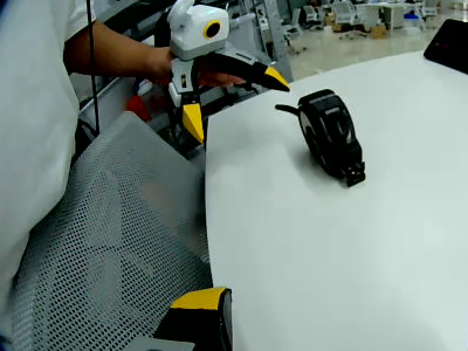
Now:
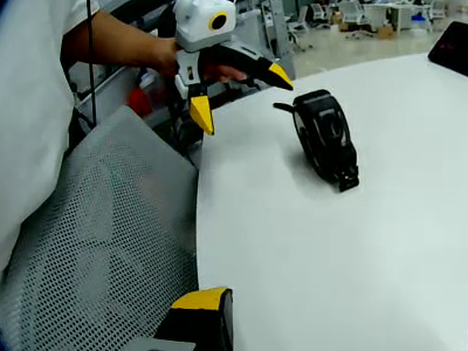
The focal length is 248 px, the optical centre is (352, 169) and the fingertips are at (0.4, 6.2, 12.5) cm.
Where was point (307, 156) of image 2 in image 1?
[313, 154]
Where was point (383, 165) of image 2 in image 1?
[385, 163]
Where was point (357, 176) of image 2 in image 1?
[363, 171]
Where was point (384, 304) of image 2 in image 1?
[385, 304]
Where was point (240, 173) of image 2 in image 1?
[245, 174]
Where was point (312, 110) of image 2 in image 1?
[318, 109]
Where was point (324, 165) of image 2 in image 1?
[331, 162]
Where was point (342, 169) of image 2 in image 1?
[348, 165]
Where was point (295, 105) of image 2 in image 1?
[300, 106]
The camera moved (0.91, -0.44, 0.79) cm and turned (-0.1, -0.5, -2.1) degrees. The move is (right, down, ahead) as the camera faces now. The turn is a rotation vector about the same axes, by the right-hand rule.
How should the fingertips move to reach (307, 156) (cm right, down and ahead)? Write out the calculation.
Same point in image 1: (313, 154)
Lens distortion: small
Corrected for the turn = (313, 154) rotated by (0.1, 0.5, 2.1) degrees = (316, 152)
Shift in x = 316 − 307 = 9 px, too small to triangulate
Depth ≈ 30.0 cm
Right of the camera = (x − centre x) × depth ÷ focal length = (307 − 352) × 30.0 ÷ 248 = -5.4 cm
Down from the camera = (y − centre y) × depth ÷ focal length = (156 − 169) × 30.0 ÷ 248 = -1.6 cm
Offset = (right, down, depth) − fingertips = (-5.4, -1.6, 30.0) − (0.4, 6.2, 12.5) = (-5.8, -7.8, 17.5) cm
Would the fingertips close on that exact spot? no
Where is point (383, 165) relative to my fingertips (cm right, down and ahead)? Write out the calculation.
Same point in image 1: (385, 163)
Lens distortion: small
Corrected for the turn = (385, 163) rotated by (0.1, 0.5, 2.1) degrees = (387, 164)
Shift in x = 387 − 383 = 4 px, too small to triangulate
Depth ≈ 28.9 cm
Right of the camera = (x − centre x) × depth ÷ focal length = (383 − 352) × 28.9 ÷ 248 = 3.6 cm
Down from the camera = (y − centre y) × depth ÷ focal length = (165 − 169) × 28.9 ÷ 248 = -0.5 cm
Offset = (right, down, depth) − fingertips = (3.6, -0.5, 28.9) − (0.4, 6.2, 12.5) = (3.2, -6.7, 16.4) cm
Would the fingertips close on that exact spot? no
